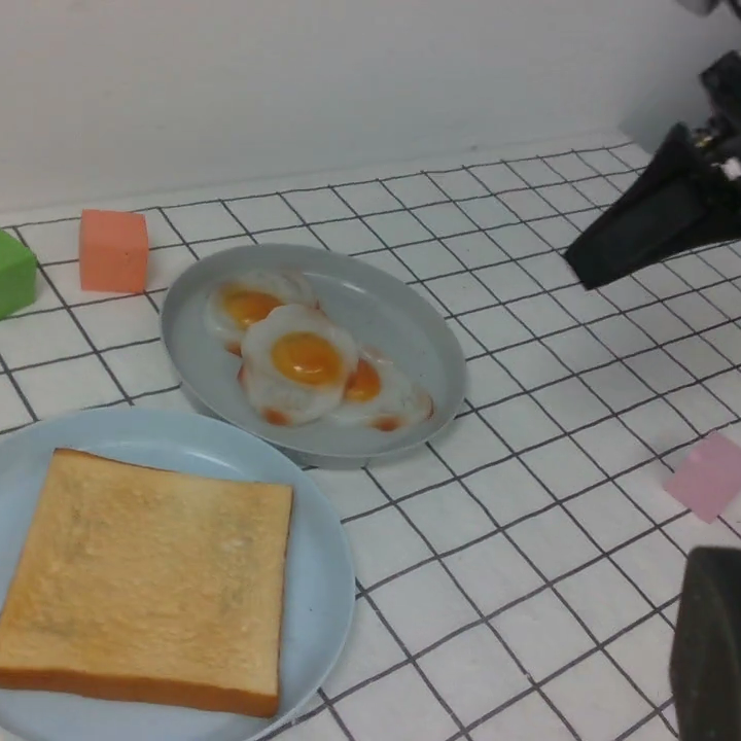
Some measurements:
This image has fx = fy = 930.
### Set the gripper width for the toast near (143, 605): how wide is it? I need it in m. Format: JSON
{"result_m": 0.117}

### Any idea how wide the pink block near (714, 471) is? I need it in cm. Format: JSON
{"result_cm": 3.9}

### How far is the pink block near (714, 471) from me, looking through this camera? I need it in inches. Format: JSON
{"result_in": 23.5}

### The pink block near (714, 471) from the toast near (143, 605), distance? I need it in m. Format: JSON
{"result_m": 0.372}

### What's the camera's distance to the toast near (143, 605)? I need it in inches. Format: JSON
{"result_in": 16.1}

